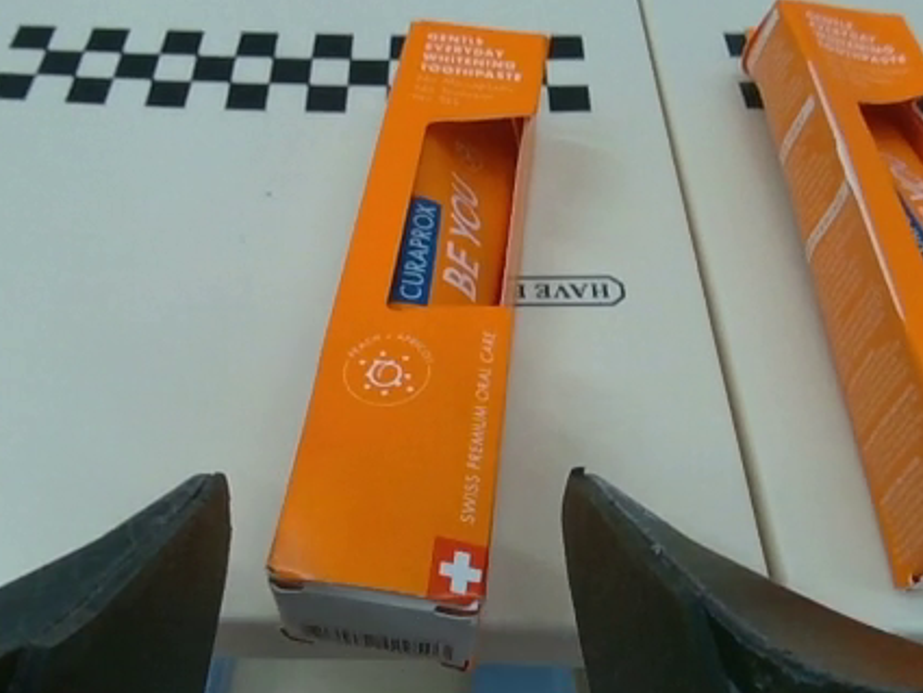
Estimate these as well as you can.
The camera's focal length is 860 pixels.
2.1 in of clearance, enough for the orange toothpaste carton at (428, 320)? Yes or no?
Yes

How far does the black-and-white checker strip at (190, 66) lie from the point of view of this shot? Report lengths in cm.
26.7 cm

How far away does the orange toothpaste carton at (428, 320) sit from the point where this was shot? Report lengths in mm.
164 mm

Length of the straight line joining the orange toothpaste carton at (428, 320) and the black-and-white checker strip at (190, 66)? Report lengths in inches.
6.0 in

